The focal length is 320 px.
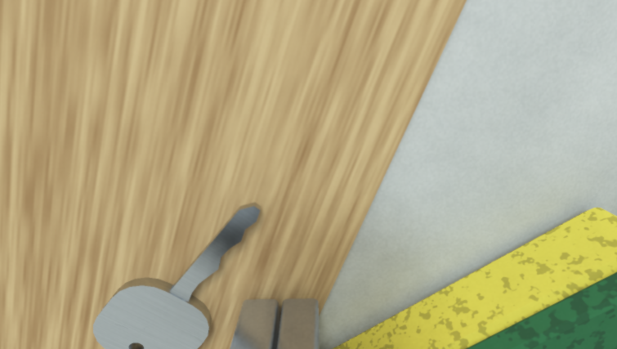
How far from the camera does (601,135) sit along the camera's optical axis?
0.078 metres

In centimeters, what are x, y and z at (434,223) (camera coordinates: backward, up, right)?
(-8.5, -1.3, 3.4)

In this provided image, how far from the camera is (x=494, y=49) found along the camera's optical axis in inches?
2.70

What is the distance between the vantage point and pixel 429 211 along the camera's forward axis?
83mm

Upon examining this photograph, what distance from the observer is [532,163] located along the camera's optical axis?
0.261ft

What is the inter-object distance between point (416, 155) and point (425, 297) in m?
0.045

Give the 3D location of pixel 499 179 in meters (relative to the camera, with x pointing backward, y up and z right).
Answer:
(-0.081, -0.001, 0.049)

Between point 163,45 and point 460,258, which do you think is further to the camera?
point 460,258

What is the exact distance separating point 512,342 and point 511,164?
4.1 centimetres

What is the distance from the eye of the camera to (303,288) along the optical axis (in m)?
0.089

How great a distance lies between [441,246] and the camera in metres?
0.088

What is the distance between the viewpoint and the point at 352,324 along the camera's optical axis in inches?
3.80

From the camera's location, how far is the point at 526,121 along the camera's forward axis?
0.247ft

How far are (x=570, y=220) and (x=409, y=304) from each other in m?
0.048

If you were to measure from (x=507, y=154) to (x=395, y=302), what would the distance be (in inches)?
2.01

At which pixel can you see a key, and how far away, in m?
[167, 306], 0.084 m
